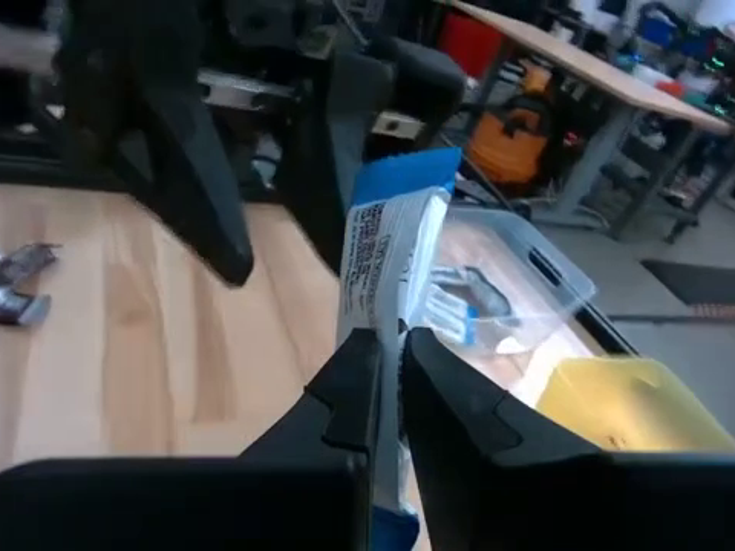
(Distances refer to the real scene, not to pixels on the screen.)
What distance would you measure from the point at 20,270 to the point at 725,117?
3411mm

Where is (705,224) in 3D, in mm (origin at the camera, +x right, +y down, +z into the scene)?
(2647, -403, 3948)

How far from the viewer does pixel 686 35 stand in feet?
10.841

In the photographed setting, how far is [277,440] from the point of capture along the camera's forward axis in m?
0.061

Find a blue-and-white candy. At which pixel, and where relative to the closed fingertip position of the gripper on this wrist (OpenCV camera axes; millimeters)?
[394,262], offset (-2, -21, 3)

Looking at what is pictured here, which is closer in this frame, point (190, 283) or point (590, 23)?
point (190, 283)

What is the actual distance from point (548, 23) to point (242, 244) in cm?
421.1

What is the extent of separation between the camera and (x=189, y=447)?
306 millimetres

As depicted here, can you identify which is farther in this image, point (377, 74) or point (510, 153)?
point (510, 153)

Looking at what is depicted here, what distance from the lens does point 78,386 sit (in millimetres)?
313

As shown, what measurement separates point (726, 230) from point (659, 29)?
5.644 ft

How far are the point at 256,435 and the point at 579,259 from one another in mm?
2683

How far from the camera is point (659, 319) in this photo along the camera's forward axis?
2476mm

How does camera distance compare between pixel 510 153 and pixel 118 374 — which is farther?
pixel 510 153

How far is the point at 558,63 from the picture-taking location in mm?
2538

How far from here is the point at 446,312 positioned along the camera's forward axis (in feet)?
1.569

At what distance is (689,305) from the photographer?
2690mm

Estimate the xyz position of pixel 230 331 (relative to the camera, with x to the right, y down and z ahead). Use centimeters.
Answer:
(-10.9, 4.4, 39.4)
